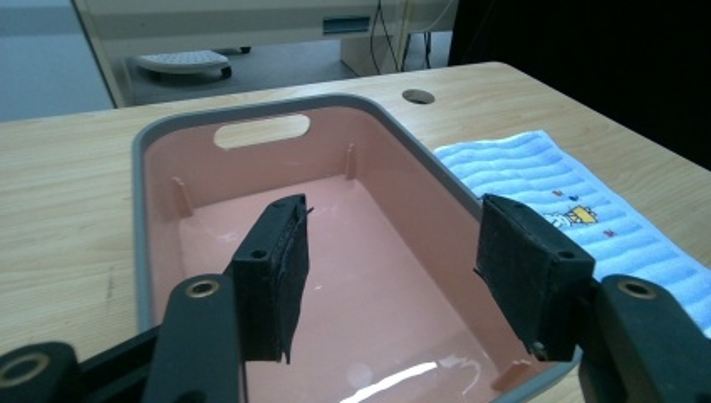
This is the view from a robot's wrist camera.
Prompt: For this photo, is the point at x=242, y=86 or the point at x=51, y=61 closer to the camera?
Response: point at x=51, y=61

Prompt: Of the point at x=190, y=262 and the point at x=485, y=68, which is a longer way from the camera?
Response: point at x=485, y=68

Prompt: What is the distance between the camera and the point at x=238, y=81 (centimetres)? No need to be exact.
Response: 181

